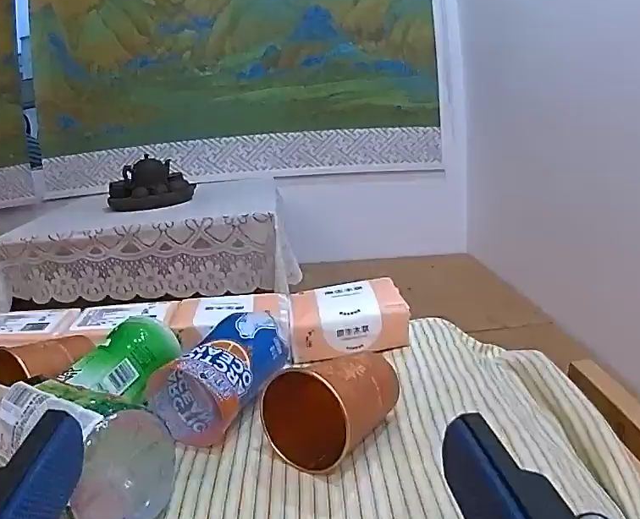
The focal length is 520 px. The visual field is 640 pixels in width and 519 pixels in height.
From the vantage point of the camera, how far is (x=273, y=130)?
5.841 ft

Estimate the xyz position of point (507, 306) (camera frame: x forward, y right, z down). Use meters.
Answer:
(1.413, 0.534, 0.129)

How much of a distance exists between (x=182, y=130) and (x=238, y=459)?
1.579 m

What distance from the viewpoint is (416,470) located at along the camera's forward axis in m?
0.322

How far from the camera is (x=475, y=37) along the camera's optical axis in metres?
1.615

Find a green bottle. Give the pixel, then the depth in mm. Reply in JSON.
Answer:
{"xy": [146, 353], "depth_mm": 401}

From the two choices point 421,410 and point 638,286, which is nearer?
point 421,410

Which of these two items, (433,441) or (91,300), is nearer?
(433,441)

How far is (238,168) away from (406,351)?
1.430 metres

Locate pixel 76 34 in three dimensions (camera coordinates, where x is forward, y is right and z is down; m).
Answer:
(1.599, -0.848, -0.821)

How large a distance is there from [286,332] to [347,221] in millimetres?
1442

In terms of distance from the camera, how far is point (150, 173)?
4.467ft

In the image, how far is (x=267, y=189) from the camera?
150.1cm

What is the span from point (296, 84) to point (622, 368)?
1348 mm

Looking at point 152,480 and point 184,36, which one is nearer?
point 152,480

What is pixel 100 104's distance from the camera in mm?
1684

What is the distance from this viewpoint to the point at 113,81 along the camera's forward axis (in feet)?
5.473

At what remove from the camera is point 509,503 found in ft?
0.255

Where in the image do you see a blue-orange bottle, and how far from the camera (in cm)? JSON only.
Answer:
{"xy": [225, 379], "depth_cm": 35.7}
